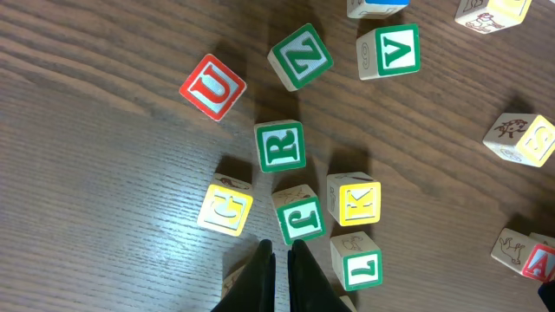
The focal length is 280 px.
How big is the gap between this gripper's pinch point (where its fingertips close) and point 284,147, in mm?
95

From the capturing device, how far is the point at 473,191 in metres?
0.242

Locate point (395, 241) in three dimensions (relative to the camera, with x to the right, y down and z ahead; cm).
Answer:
(10.0, 7.3, 24.1)

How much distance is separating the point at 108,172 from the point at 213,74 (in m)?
0.107

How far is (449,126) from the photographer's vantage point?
22.8 cm

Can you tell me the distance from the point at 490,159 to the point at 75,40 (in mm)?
328

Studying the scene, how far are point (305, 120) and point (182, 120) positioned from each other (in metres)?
0.089

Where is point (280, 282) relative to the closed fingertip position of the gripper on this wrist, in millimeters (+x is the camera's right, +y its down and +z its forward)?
(2, 70, 137)

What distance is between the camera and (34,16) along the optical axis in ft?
0.578

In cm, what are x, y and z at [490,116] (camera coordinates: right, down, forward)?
(17.5, -3.3, 23.1)

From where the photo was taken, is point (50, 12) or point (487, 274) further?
point (487, 274)

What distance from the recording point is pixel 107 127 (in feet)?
0.635

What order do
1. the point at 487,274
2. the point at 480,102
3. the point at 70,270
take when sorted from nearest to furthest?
the point at 70,270 → the point at 480,102 → the point at 487,274

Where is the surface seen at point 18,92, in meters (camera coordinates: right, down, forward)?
(-0.171, -0.042, 0.182)

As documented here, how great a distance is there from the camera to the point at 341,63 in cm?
20.7

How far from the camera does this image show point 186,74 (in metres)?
0.194

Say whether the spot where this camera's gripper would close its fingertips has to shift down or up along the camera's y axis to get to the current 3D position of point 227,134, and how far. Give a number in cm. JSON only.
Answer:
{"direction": "up", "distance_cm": 4.9}

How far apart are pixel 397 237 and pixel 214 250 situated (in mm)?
153

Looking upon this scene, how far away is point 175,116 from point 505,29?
262 mm

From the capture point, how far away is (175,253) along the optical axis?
0.216 metres

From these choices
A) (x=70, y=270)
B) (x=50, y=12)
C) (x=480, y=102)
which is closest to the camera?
(x=50, y=12)

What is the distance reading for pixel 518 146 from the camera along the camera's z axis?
0.206 metres

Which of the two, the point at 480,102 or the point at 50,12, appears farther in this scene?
the point at 480,102

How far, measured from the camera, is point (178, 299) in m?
0.224

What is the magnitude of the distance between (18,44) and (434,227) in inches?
13.19

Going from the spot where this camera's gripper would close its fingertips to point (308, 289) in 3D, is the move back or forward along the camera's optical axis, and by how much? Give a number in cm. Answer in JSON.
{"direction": "back", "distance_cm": 3.1}
